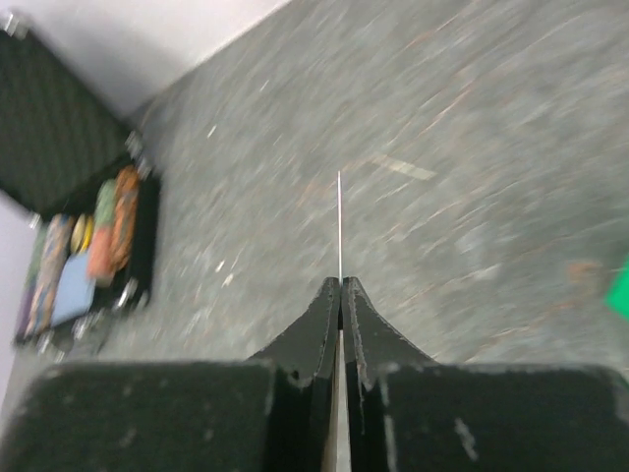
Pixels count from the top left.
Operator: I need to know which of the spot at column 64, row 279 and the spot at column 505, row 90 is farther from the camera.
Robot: the spot at column 64, row 279
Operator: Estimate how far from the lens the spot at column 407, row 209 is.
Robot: 352 mm
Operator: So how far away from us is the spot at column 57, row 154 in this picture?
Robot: 648 mm
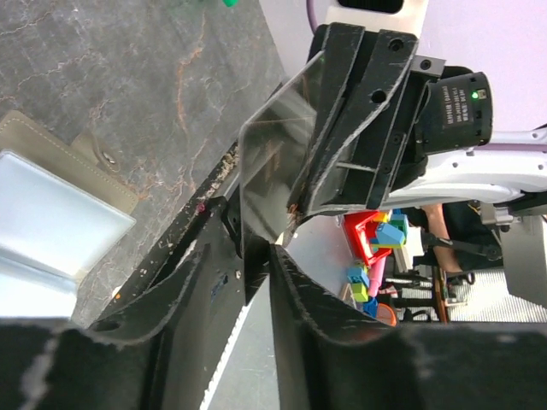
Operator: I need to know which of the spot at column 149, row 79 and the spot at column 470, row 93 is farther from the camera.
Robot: the spot at column 149, row 79
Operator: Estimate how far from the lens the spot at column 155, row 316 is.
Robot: 77 mm
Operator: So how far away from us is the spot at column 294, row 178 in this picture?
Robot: 158 mm
